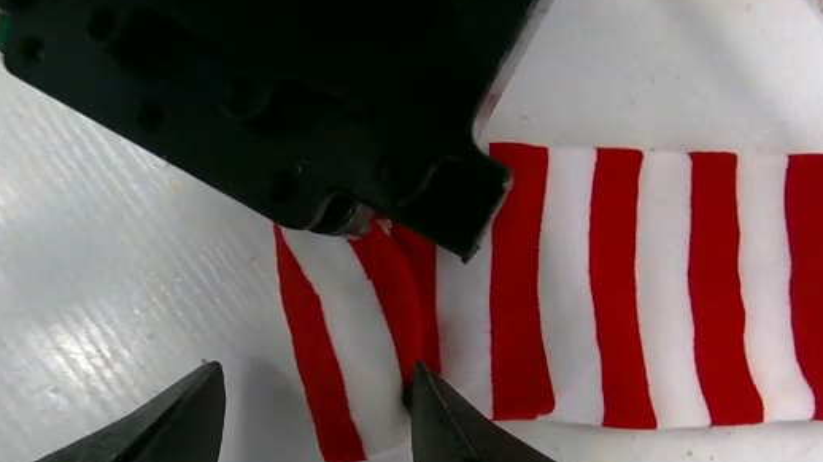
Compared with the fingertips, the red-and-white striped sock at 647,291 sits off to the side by 0.097 m right.
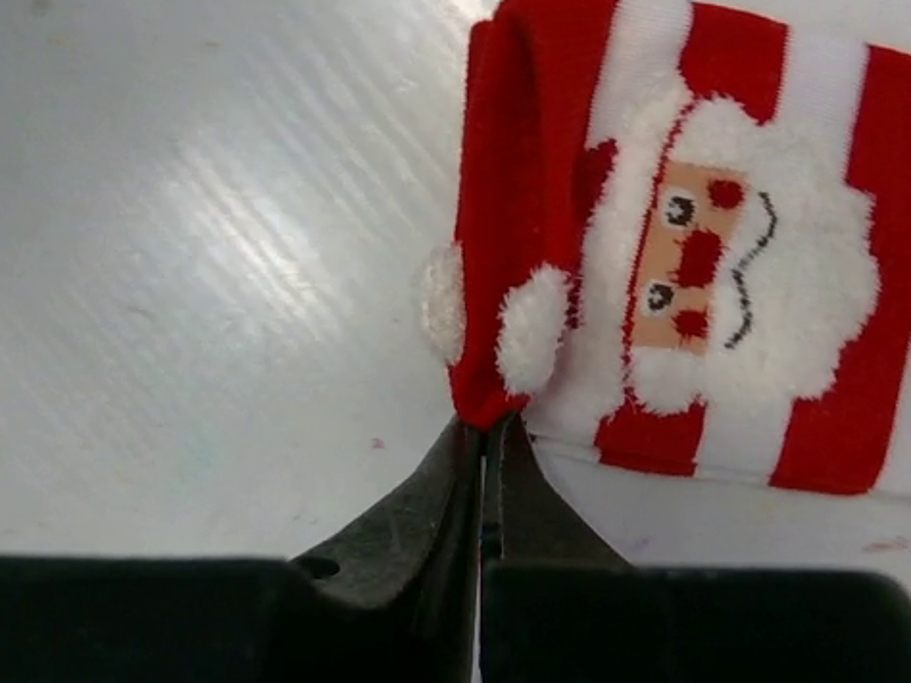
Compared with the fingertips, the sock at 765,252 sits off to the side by 0.051 m right.
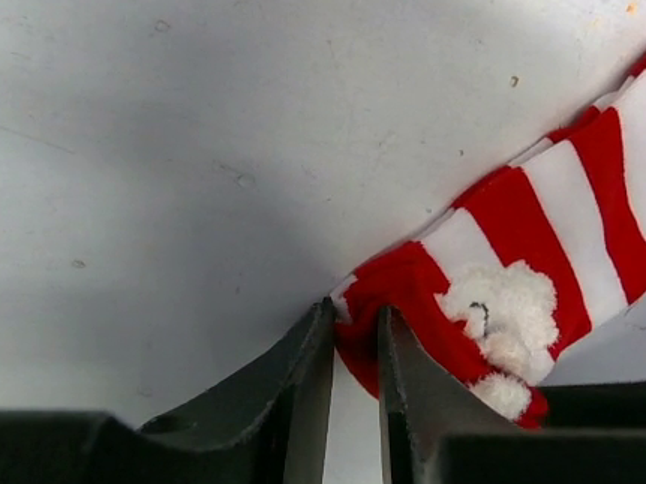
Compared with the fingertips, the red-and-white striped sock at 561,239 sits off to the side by 0.059 m right.
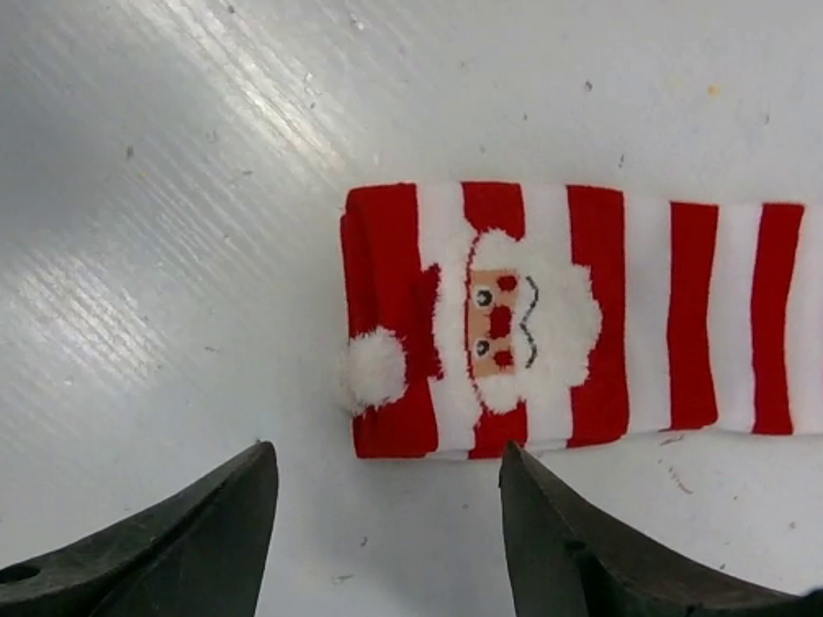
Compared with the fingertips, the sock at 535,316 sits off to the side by 0.045 m right.
